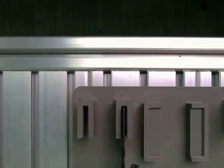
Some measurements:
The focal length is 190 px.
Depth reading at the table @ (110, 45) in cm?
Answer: Somewhere near 20.4 centimeters.
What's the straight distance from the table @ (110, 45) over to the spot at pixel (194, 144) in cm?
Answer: Close to 13.5 centimeters.
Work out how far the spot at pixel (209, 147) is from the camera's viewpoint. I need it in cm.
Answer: Maybe 19.4 centimeters.
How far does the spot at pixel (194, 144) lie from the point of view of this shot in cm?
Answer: It's about 18.4 centimeters away.
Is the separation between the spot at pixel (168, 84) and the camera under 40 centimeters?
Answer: Yes.
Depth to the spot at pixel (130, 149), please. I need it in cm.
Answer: 19.2 centimeters, roughly.
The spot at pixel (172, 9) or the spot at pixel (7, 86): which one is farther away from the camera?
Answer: That would be the spot at pixel (172, 9).
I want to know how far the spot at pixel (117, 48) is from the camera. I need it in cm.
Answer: Somewhere near 20.4 centimeters.
